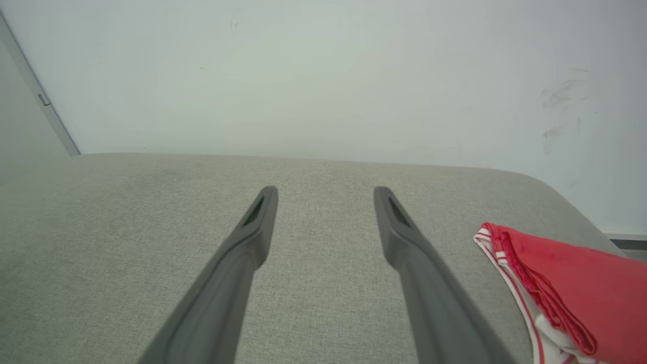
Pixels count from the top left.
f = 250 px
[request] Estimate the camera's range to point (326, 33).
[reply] 53.9 cm.
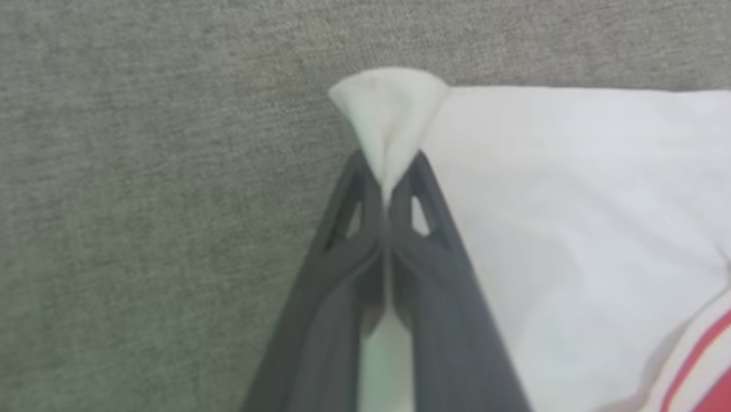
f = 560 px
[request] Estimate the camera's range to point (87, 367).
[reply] 12.5 cm.
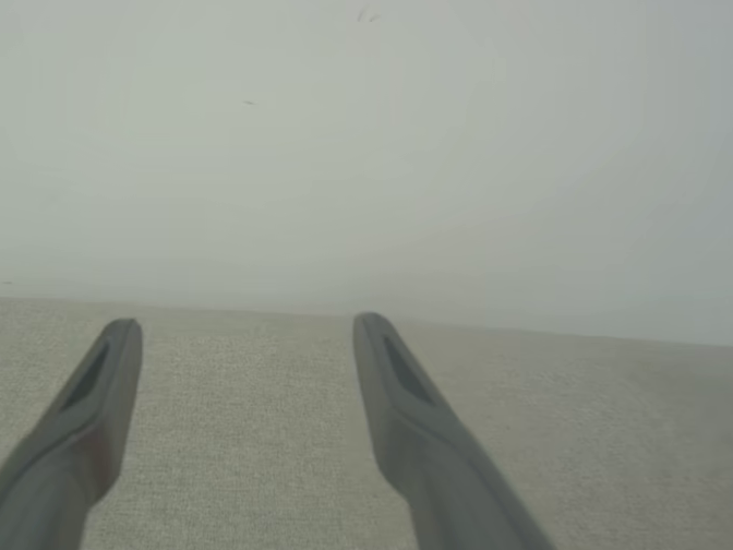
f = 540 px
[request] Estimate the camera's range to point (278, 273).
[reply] 64.5 cm.
